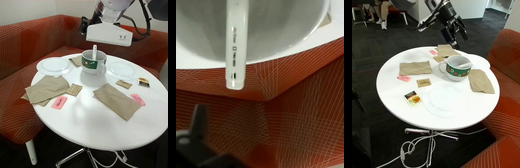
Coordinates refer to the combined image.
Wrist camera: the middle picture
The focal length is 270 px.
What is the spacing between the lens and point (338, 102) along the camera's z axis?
106.7 cm

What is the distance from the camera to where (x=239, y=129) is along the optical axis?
1.250 meters

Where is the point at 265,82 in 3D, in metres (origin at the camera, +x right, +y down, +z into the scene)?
(0.023, -0.006, 1.207)

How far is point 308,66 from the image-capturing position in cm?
113.2

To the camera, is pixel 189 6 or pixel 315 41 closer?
pixel 189 6

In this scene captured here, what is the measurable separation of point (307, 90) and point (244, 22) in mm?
1012

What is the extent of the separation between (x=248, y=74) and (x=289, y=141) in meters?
0.358

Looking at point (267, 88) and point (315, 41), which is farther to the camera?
point (267, 88)

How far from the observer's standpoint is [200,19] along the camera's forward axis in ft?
0.791

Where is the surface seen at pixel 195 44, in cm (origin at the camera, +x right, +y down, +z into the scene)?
(-5.6, -3.4, 22.9)

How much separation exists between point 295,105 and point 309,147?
18.9 centimetres

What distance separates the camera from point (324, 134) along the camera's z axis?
3.580 ft

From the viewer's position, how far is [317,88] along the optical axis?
3.768ft

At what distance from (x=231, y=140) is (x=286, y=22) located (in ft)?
3.326

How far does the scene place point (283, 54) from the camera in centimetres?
25.1

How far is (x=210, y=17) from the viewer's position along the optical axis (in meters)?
0.252

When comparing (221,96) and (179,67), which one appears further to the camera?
(221,96)
